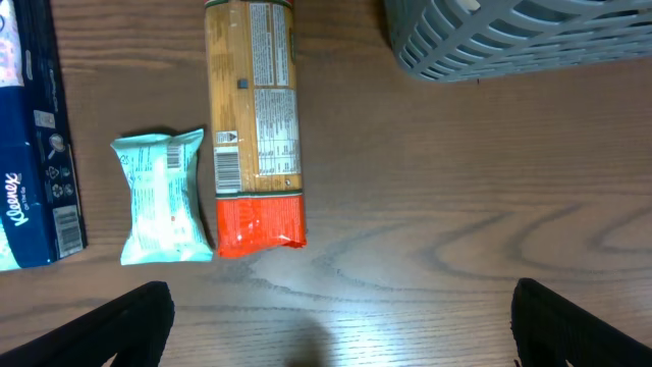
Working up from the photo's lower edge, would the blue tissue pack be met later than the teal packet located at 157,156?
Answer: no
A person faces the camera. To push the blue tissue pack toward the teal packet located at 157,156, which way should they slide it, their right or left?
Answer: left
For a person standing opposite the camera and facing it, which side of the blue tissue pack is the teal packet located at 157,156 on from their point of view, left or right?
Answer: left
